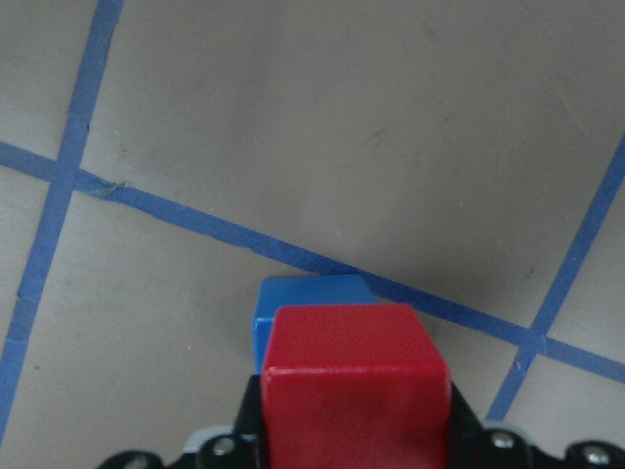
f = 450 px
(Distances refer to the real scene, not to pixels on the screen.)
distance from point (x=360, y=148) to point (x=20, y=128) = 150 millimeters.
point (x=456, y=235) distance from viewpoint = 217 millimeters.
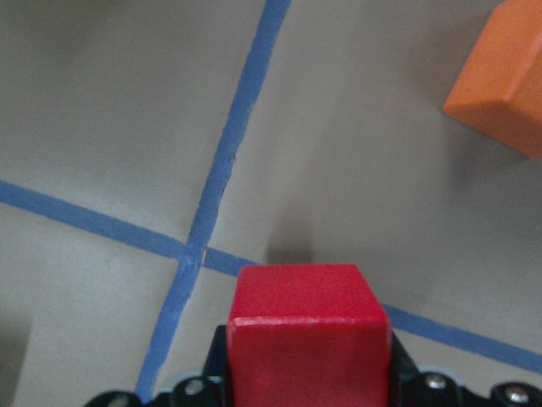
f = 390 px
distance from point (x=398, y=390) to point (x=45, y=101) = 178 millimeters.
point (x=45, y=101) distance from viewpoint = 172 millimeters.
